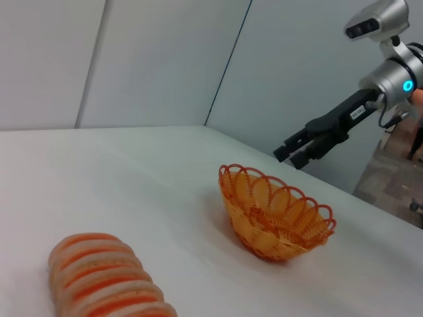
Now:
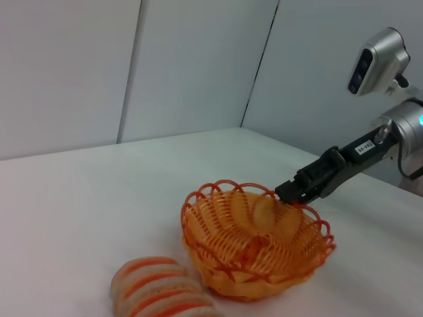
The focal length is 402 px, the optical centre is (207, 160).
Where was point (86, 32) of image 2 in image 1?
[50, 10]
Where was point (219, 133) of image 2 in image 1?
[183, 128]
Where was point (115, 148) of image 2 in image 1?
[73, 133]
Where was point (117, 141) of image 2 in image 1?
[75, 126]
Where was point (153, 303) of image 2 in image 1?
[88, 274]
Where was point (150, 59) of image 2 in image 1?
[115, 46]
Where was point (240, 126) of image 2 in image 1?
[205, 125]
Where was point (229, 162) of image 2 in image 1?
[189, 156]
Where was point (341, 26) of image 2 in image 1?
[307, 34]
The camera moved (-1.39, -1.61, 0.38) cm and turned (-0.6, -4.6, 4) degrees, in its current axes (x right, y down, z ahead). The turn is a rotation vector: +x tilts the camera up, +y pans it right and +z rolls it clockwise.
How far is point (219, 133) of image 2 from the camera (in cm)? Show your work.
Same point in image 1: (183, 128)
Lens distortion: small
Without the rotation = (183, 128) rotated by (0.6, 4.6, -4) degrees = (213, 124)
Shift in y = 124 - 133 = -9 px, too small to triangulate
Estimated depth ~ 84.1 cm
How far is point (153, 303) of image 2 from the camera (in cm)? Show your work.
Same point in image 1: (88, 274)
Lens distortion: small
Without the rotation = (88, 274) rotated by (0.6, 4.6, -4) degrees = (130, 274)
Shift in y = 274 - 303 = -29 px
Pixels from centre = 274 - 160 = 114 px
Depth = (focal length * move down - pixels from centre * move ahead) / shift = (402 * (-1.61) - 114 * 0.38) / (-29) = (-647.22 - 43.32) / (-29) = -690.54 / (-29) = 23.8 cm
